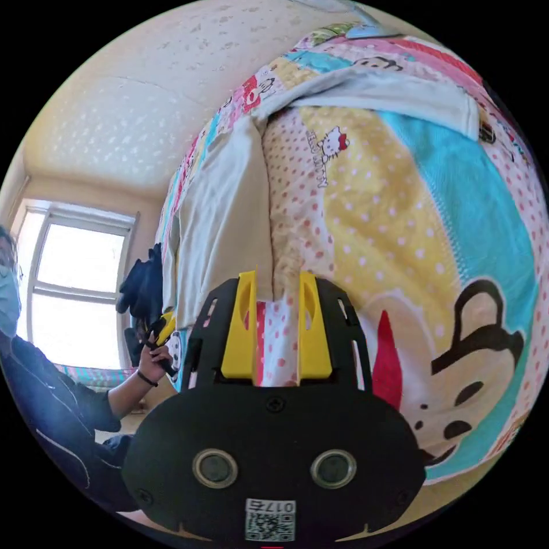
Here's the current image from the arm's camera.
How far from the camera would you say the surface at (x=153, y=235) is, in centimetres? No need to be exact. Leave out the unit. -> 140
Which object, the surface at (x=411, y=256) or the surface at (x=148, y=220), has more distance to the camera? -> surface at (x=148, y=220)
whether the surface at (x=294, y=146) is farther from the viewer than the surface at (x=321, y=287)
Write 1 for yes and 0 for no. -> 1
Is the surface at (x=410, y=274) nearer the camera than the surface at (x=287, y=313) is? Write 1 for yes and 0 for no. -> 1
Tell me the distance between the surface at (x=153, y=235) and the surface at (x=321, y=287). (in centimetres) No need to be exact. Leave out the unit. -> 190
